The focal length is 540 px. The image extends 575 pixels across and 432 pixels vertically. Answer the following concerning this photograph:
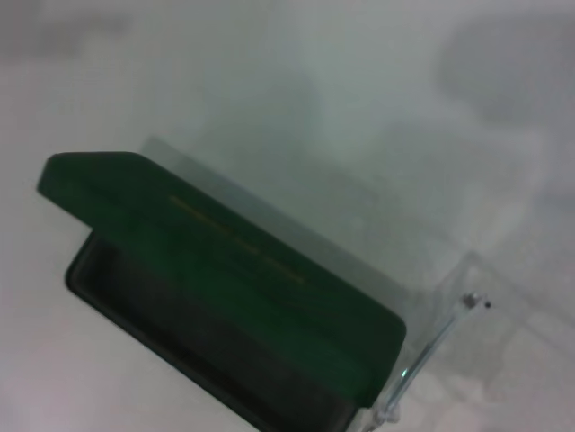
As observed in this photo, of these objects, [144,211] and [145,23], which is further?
[145,23]

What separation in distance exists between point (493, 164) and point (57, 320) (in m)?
0.238

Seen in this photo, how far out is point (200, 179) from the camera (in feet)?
0.927

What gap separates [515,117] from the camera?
254 mm

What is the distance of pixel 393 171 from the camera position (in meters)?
0.263

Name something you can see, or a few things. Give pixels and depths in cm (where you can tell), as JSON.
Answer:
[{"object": "case", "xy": [225, 271], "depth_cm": 20.5}, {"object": "glasses hinge", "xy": [433, 344]}]

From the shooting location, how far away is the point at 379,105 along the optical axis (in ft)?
0.879

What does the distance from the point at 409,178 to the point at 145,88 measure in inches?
5.91

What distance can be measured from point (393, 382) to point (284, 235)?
8.6cm

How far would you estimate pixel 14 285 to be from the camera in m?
0.303

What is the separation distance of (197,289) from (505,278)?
0.457 ft

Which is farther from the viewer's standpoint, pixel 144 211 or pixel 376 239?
pixel 376 239

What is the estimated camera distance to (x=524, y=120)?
0.253 m

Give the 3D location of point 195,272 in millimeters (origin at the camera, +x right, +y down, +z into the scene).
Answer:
(-37, 21, 204)

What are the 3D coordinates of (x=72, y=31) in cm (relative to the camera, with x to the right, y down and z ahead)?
(-12.6, -10.6, 31.3)

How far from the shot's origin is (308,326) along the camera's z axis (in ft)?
0.649

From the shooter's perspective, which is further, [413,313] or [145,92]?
[145,92]

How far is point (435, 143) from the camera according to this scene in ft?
0.854
